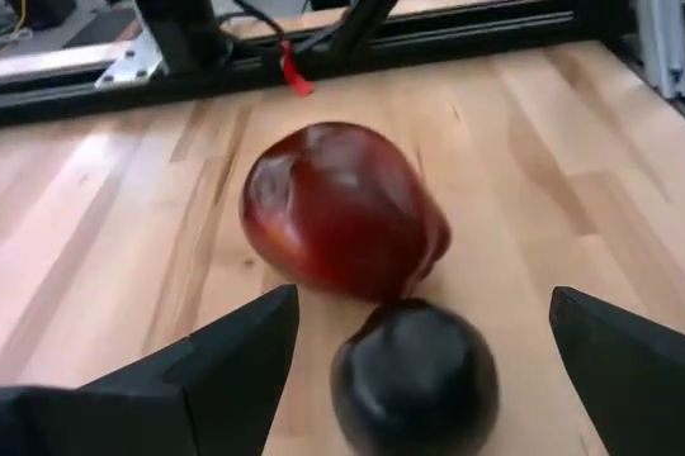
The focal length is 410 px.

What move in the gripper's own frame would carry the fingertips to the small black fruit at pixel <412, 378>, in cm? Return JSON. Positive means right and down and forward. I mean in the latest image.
{"right_cm": -0.3, "down_cm": 3.0, "forward_cm": 0.7}
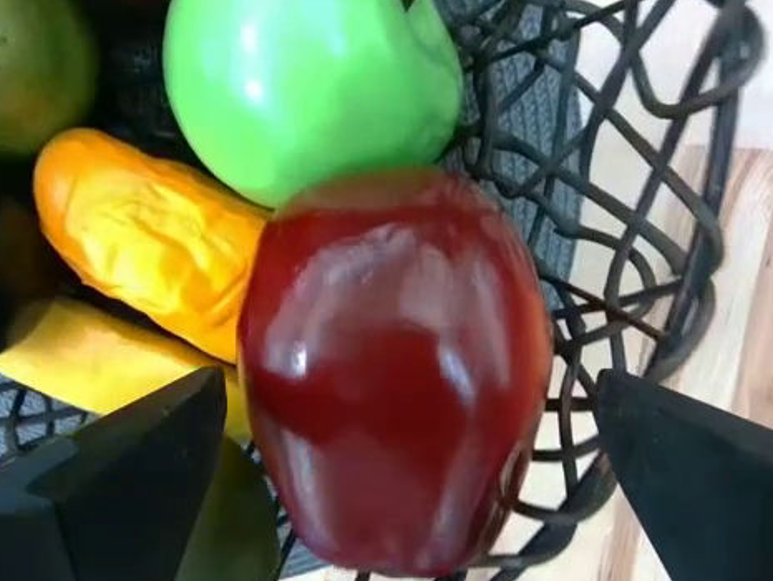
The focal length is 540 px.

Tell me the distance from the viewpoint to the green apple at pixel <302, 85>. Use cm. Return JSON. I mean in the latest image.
{"estimate_cm": 11.8}
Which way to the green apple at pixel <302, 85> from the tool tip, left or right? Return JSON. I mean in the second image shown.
{"estimate": "left"}
